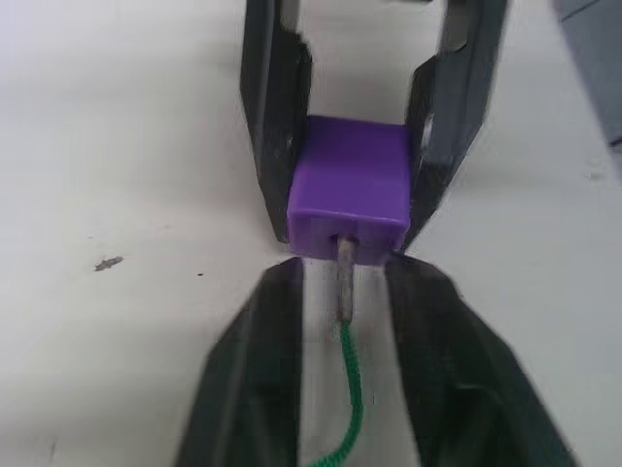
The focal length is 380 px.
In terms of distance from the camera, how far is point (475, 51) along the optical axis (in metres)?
0.080

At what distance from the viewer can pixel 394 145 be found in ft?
0.309

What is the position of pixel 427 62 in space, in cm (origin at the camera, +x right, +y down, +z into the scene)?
(2.7, -3.9, 8.8)

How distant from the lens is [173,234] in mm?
110

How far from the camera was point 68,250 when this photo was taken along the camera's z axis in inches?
4.22

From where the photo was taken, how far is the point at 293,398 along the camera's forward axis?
0.217ft

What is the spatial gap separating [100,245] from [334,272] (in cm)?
6.7

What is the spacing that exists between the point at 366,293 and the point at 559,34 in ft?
0.478

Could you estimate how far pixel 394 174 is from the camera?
0.296 feet

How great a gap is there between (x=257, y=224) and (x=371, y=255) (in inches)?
1.38

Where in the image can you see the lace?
[352, 389]

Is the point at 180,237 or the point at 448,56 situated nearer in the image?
the point at 448,56

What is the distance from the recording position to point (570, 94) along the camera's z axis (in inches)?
5.72

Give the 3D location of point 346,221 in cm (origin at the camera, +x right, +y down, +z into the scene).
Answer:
(0.8, -0.3, 8.7)

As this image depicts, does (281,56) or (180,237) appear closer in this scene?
(281,56)

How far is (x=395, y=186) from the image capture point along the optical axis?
0.292ft

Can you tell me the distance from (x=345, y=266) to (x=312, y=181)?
0.83 inches
